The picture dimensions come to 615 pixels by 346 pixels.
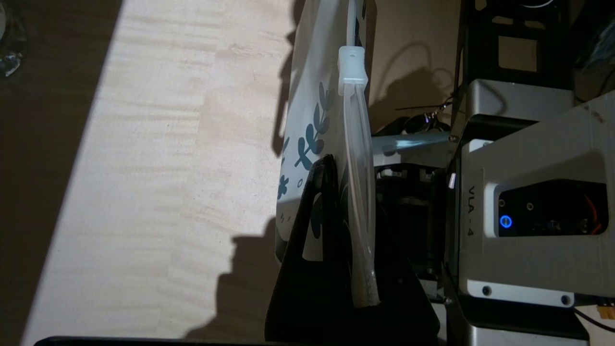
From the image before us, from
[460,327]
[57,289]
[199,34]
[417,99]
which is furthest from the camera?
[417,99]

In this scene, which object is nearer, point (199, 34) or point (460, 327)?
point (199, 34)

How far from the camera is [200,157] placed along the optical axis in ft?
0.749

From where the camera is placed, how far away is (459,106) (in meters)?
0.433

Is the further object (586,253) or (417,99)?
(417,99)

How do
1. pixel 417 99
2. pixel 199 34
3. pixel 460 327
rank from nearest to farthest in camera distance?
1. pixel 199 34
2. pixel 460 327
3. pixel 417 99

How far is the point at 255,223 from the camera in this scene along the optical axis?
222 millimetres

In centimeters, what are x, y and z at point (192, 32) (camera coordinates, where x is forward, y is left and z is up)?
(24.8, 8.9, 11.3)

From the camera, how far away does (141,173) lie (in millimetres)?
222

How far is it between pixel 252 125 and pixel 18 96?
0.166 m

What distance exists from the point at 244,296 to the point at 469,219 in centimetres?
29.3

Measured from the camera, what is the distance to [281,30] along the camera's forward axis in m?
0.255

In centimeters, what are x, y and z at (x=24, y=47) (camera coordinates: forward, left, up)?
(23.1, 20.4, 9.3)

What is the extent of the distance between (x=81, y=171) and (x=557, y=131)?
37.1cm

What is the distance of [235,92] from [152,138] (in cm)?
7.0

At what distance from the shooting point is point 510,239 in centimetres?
30.4

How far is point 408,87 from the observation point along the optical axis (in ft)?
3.636

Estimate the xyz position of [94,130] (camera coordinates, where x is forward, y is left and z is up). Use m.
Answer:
(0.225, 0.151, 0.032)

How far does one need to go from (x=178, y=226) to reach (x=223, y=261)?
0.127 ft

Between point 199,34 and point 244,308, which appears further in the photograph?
point 199,34

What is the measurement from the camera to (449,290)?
0.406 metres

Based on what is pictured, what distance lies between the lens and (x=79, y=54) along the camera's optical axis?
0.236 metres

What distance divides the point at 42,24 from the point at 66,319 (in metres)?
0.213
